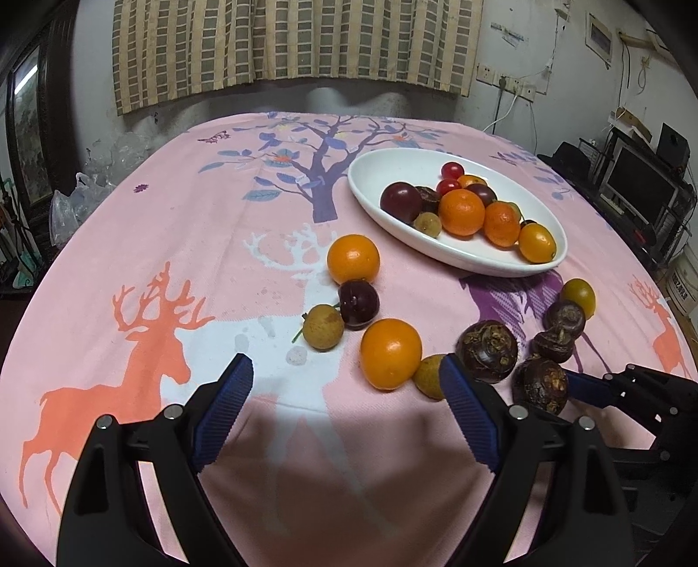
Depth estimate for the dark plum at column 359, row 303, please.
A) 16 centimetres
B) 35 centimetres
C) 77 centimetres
A
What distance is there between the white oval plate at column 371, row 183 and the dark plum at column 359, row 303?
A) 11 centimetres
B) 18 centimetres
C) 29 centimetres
B
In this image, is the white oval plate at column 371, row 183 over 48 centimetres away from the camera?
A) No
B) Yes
A
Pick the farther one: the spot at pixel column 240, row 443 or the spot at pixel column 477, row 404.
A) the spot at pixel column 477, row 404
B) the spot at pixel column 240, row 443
B
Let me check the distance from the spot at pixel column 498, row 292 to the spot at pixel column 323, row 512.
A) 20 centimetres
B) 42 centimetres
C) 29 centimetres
A
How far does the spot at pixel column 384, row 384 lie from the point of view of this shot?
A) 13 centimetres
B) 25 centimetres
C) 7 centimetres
A
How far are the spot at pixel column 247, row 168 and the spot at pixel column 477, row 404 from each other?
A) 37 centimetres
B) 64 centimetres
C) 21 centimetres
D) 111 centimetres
A
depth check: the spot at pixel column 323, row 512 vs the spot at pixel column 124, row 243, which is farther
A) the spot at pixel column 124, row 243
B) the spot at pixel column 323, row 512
A
